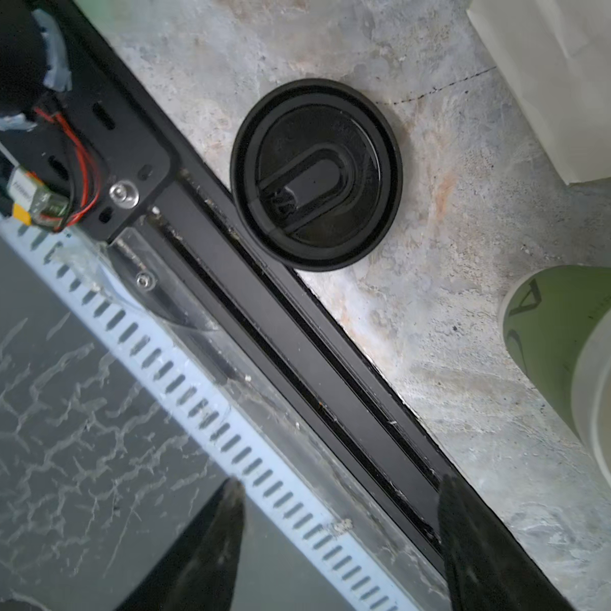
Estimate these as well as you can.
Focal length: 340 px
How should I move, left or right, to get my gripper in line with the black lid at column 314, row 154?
left
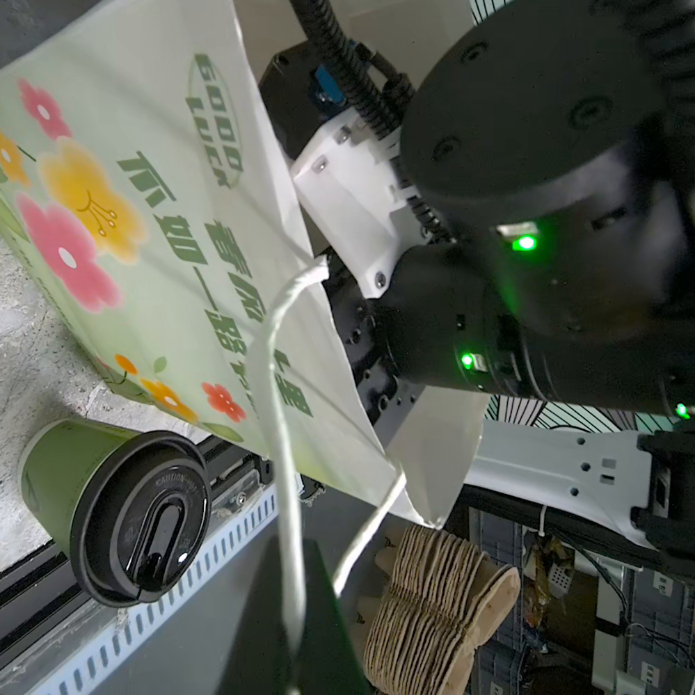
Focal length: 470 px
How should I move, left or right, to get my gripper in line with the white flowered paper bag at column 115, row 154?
left
